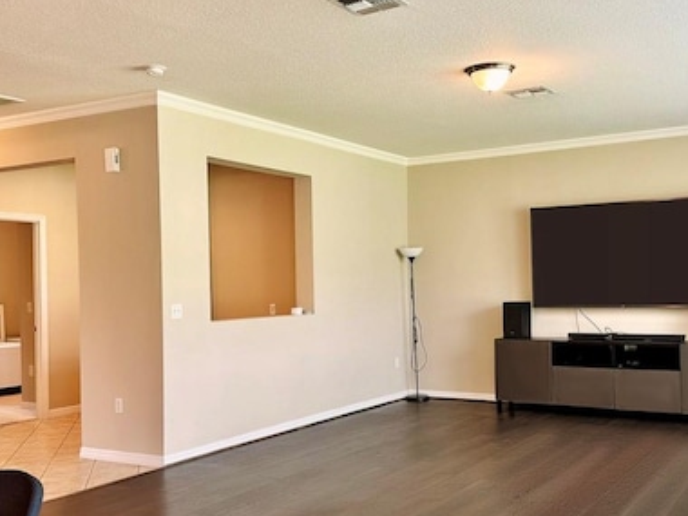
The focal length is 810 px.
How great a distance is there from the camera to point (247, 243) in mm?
8043

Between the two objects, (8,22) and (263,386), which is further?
(263,386)

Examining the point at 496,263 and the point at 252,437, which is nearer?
the point at 252,437

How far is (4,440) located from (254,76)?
3.74 meters

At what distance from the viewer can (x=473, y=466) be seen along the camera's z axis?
5.34 meters

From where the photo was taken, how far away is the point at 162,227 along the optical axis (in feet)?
18.5

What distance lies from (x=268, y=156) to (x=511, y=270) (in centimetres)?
281

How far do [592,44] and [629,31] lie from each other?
0.84ft

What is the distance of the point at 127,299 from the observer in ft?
19.0

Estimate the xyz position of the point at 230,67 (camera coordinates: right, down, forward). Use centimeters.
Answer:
(-68, -114, 490)

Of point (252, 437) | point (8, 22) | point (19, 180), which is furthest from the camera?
point (19, 180)

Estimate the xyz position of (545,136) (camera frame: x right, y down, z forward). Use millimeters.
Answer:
(1848, -1106, 7382)

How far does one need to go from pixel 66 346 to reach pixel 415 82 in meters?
4.64

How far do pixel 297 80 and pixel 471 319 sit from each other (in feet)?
12.6

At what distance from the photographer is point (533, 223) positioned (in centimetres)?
773

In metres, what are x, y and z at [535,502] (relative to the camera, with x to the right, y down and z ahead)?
(1.07, 1.37, 4.46)

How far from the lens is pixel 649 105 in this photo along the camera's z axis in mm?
6106

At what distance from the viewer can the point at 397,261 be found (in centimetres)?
849

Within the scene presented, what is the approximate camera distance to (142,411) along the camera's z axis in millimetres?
5712

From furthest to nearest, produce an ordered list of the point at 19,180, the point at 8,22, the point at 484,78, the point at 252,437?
the point at 19,180 > the point at 252,437 > the point at 484,78 > the point at 8,22

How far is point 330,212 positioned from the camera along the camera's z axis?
7.42 m

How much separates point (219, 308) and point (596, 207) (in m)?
3.76
